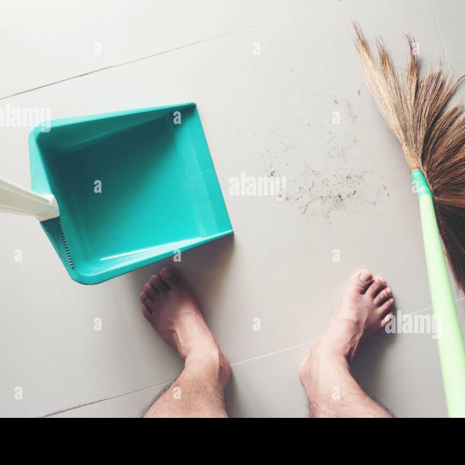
Estimate depth: the spot at (42, 23). Roughly is fine. Roughly 36 inches.
how far is the green broom handle at (445, 313) from the broom at (447, 196) in real life
Roughly is fine. My estimate is 9 inches.
Range to the broom? Roughly is fine. About 34 inches from the camera.
is the green broom handle at (445, 313) nearer to camera compared to the spot at (290, 243) yep
For this image, determine the depth of the teal dustpan at (127, 188). Roughly is fine. 34 inches.
Depth to the spot at (441, 58), please. Roughly is fine. It's 36 inches away.
